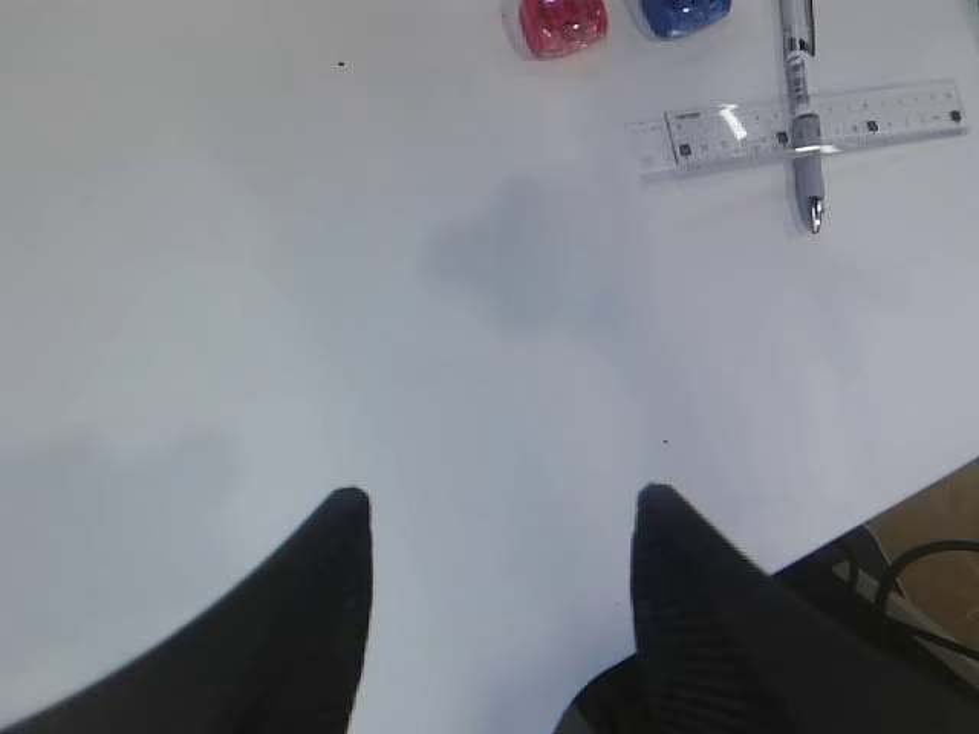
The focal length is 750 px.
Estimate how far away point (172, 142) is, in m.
0.336
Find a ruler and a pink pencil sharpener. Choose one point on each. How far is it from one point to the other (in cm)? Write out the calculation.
Ruler: at (803, 124), depth ≈ 35.4 cm
Pink pencil sharpener: at (560, 23), depth ≈ 34.7 cm
Offset across the image ≈ 12.2 cm
Depth offset = 35.4 - 34.7 = 0.7 cm
Total distance = √(offset across the image² + depth offset²) = √(12.2² + 0.7²) = 12.2 cm
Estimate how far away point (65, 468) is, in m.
0.307
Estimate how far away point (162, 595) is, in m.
0.301
